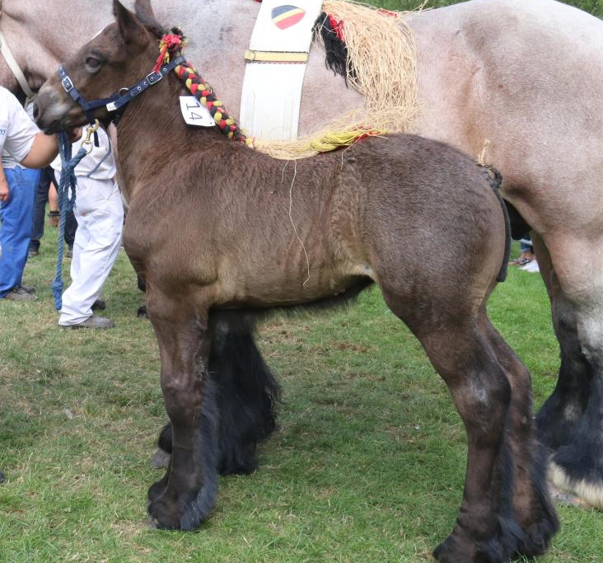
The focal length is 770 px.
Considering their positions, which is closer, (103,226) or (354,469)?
(354,469)

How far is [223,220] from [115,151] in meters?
1.13

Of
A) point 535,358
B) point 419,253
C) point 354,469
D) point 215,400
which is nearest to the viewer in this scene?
point 419,253

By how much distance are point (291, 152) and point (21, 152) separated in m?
1.65

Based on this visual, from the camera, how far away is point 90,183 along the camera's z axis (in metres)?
6.99

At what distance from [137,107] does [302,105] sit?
821 mm

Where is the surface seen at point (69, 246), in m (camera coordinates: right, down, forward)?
(-3.06, -0.47, 10.16)

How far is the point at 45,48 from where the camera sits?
14.8 ft

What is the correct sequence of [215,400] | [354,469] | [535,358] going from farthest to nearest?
[535,358], [354,469], [215,400]

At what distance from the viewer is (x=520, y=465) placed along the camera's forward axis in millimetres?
3352

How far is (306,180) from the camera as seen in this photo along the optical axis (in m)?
3.21

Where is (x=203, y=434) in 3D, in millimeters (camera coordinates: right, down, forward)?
(-445, 698, 3513)

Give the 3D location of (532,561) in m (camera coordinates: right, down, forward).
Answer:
(0.99, 1.20, 3.30)

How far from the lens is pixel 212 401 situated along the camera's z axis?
11.6 feet

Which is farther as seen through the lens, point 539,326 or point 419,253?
point 539,326

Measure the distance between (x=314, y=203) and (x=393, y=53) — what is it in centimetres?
111

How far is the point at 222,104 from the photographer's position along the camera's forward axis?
382 centimetres

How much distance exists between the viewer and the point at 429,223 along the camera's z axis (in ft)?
9.70

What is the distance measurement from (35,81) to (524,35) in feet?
9.30

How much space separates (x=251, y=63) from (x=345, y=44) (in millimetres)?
488

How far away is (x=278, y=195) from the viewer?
3.24 m

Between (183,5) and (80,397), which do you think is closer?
(183,5)

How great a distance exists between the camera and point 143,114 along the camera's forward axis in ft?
11.8
